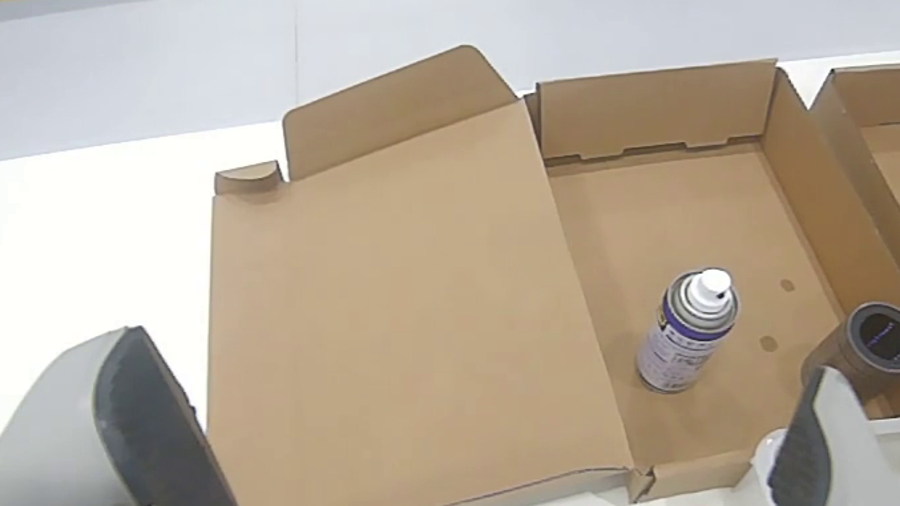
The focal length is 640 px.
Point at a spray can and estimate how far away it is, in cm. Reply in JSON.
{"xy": [682, 332], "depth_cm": 38.3}
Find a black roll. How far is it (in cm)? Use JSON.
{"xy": [883, 343], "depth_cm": 41.0}
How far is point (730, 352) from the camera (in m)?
0.469
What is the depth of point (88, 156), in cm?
56.0
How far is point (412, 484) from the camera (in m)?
0.390
